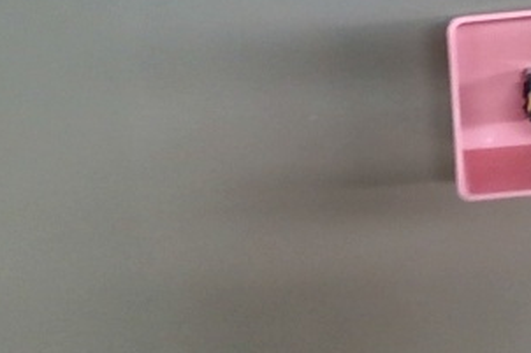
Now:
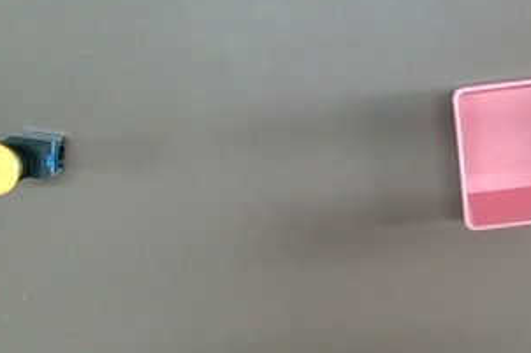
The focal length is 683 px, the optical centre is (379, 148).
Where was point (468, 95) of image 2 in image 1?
[467, 27]
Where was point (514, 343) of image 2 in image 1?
[512, 328]
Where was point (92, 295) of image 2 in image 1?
[4, 262]
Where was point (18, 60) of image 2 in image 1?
out of view
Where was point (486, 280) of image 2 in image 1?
[481, 254]
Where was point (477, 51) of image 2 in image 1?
out of view
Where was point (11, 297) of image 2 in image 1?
out of view
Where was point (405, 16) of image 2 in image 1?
out of view
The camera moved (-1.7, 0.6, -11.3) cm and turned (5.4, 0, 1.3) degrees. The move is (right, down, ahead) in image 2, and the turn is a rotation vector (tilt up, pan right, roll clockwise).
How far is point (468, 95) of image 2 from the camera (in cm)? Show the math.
Match in image 1: (467, 27)
Lens distortion: small
Corrected for the turn = (467, 27) rotated by (-5.4, 0, -1.3) degrees = (464, 91)
Shift in x = 464 - 468 = -4 px, too small to triangulate
Estimated depth ≈ 56.2 cm
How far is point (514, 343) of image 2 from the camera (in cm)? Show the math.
Match in image 1: (512, 328)
Lens distortion: small
Corrected for the turn = (512, 328) rotated by (-5.4, 0, -1.3) degrees = (521, 396)
Shift in y = 396 - 343 = 53 px
Pixels from centre = 396 - 148 = 248 px
Depth = (focal length × move down - pixels from centre × move ahead) / shift = (683 × 0.6 - 248 × (-11.3)) / 53 = (409.8 - (-2802.4)) / 53 = 3212.2 / 53 = 60.6 cm
